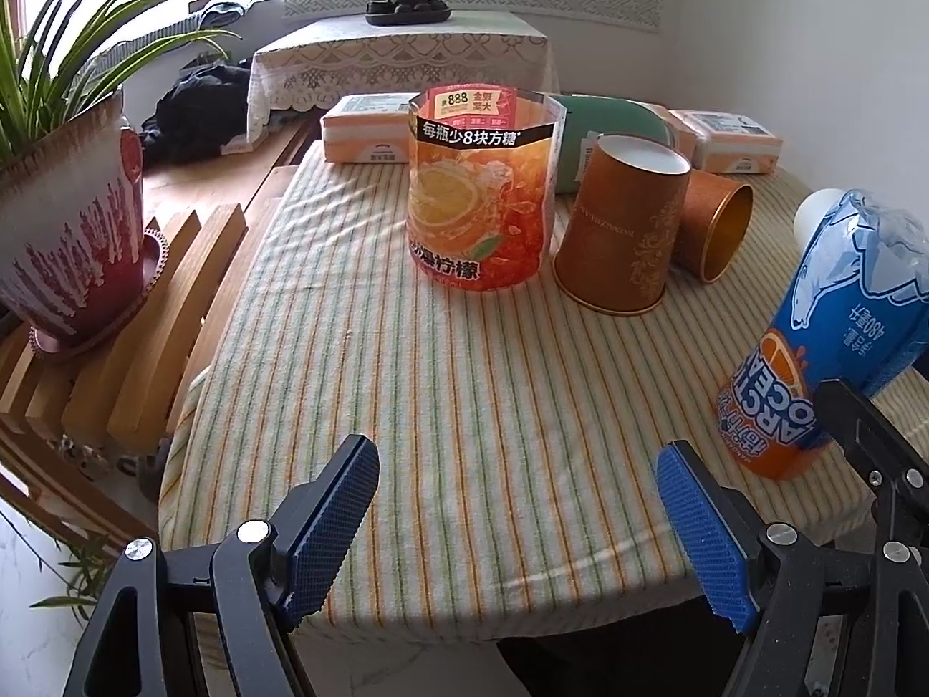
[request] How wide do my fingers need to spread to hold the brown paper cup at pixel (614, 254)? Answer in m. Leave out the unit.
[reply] 0.057
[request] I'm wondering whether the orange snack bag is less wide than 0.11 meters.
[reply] Yes
